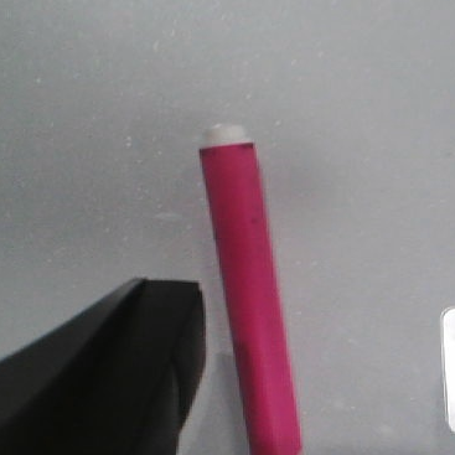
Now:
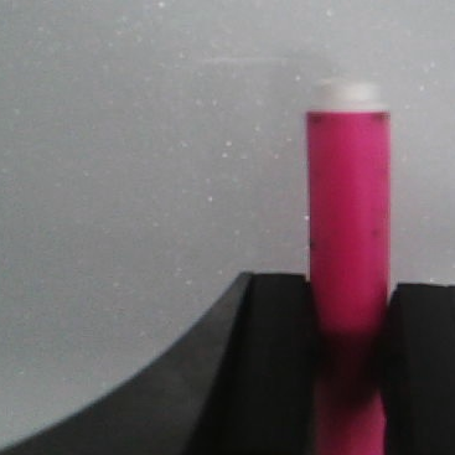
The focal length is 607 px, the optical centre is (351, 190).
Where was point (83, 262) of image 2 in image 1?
[80, 243]
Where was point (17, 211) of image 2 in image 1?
[35, 207]
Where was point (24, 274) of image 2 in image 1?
[37, 252]
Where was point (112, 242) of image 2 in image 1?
[101, 229]
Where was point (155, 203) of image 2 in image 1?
[132, 203]
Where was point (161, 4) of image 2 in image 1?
[142, 69]
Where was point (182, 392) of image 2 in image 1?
on the gripper
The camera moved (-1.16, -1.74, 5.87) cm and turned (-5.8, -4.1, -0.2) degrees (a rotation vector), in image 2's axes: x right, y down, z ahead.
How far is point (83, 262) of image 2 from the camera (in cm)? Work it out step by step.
Match in image 1: (80, 243)
Lens distortion: small
With the camera's turn undone = (80, 243) rotated by (5.8, 4.1, 0.2) degrees = (131, 180)
Parallax in y = 180 - 262 = -82 px
Pixels from centre = 180 - 190 = -10 px
Depth = (focal length * move down - pixels from centre * move ahead) / parallax = (607 * (-1.74) - (-10) * 5.87) / (-82) = (-1056.18 - (-58.7)) / (-82) = -997.48 / (-82) = 12.2 cm
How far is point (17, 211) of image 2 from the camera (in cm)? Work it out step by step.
Match in image 1: (35, 207)
Lens distortion: small
With the camera's turn undone = (35, 207) rotated by (5.8, 4.1, 0.2) degrees = (88, 145)
Parallax in x = 88 - 17 = 71 px
Pixels from centre = 88 - 351 = -263 px
Depth = (focal length * move right - pixels from centre * move ahead) / parallax = (607 * (-1.16) - (-263) * 5.87) / 71 = (-704.12 - (-1543.81)) / 71 = 839.69 / 71 = 11.8 cm
